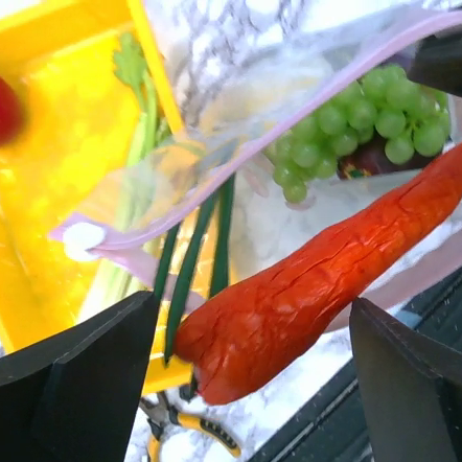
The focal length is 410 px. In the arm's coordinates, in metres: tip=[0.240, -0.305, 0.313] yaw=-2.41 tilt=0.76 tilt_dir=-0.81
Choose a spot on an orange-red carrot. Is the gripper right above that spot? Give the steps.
Orange-red carrot: pixel (258, 324)
Going straight down, the gripper lands at: (249, 307)
Gap right in the picture ≈ 0.004 m
Gap up in the picture ≈ -0.001 m
Picture right, in the arm's axes = (cos(yaw), sin(yaw)) = (cos(-2.41), sin(-2.41)) = (-0.744, -0.668)
Picture up, in the arm's axes = (-sin(yaw), cos(yaw)) = (0.668, -0.744)
Move = gap right · picture right + gap up · picture up = 0.004 · (-0.744, -0.668) + (-0.001) · (0.668, -0.744) = (-0.004, -0.002) m
Target = tip + move = (0.240, -0.305) + (-0.004, -0.002) = (0.236, -0.307) m
Distance to move = √((-0.004)² + (-0.002)²) = 0.004 m
Lined up (within 0.02 m)? 0.004 < 0.02, so yes
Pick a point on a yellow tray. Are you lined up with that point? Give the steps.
Yellow tray: pixel (5, 195)
Going straight down, the gripper lands at: (249, 307)
Gap right in the picture ≈ -0.287 m
Gap up in the picture ≈ 0.052 m
Picture right, in the arm's axes = (cos(yaw), sin(yaw)) = (cos(-2.41), sin(-2.41)) = (-0.744, -0.668)
Picture up, in the arm's axes = (-sin(yaw), cos(yaw)) = (0.668, -0.744)
Move = gap right · picture right + gap up · picture up = -0.287 · (-0.744, -0.668) + 0.052 · (0.668, -0.744) = (0.248, 0.153) m
Target = tip + move = (0.240, -0.305) + (0.248, 0.153) = (0.488, -0.152) m
Distance to move = √(0.248² + 0.153²) = 0.291 m
Lined up (within 0.02 m)? 0.291 ≥ 0.02, so no
